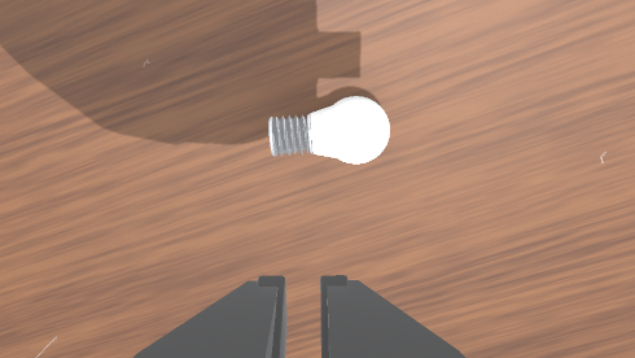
Out of the bulb at (x=334, y=131) and the spot at (x=397, y=274), closest to the camera is the bulb at (x=334, y=131).
The spot at (x=359, y=253) sits 29.3cm from the camera.
The estimated distance from the bulb at (x=334, y=131) to the spot at (x=104, y=112) is 10.2cm.
Going straight from the spot at (x=69, y=158) to the spot at (x=397, y=274) covers 16.4cm.
Between the spot at (x=84, y=110) and the spot at (x=596, y=296), the object deeper in the scene is the spot at (x=596, y=296).
From the viewpoint of this photo, the spot at (x=487, y=322) is 31.3cm away.
